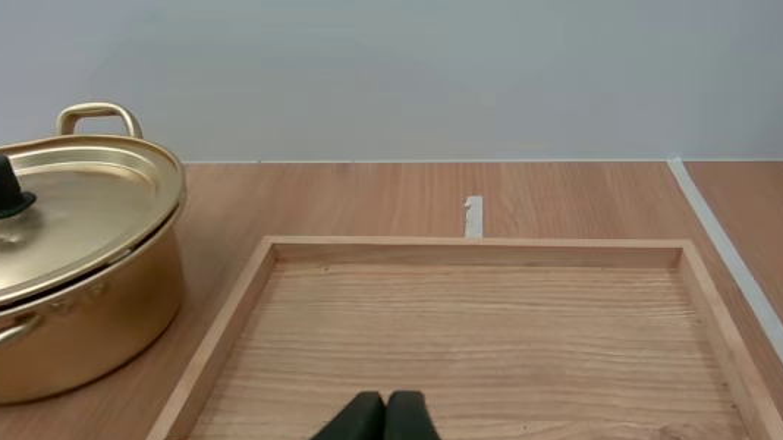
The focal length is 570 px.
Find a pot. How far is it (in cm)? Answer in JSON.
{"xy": [69, 273], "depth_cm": 24.2}
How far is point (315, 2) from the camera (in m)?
0.41
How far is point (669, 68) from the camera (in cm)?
42.2
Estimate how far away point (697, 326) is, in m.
0.30
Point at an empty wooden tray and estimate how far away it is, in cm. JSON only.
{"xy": [478, 343], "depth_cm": 29.3}
